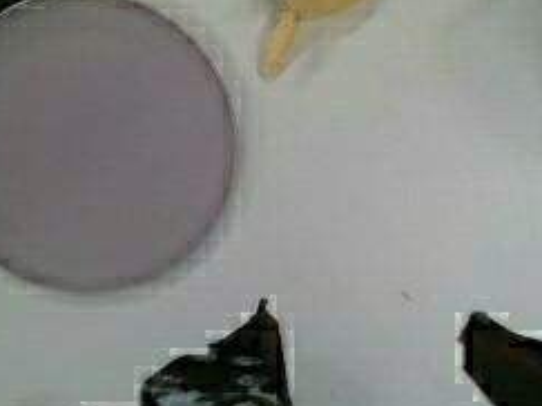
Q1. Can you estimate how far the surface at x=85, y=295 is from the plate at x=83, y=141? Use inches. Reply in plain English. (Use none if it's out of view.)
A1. I get 5.0 inches.

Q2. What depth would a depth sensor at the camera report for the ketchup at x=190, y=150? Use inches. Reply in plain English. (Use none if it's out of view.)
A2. none

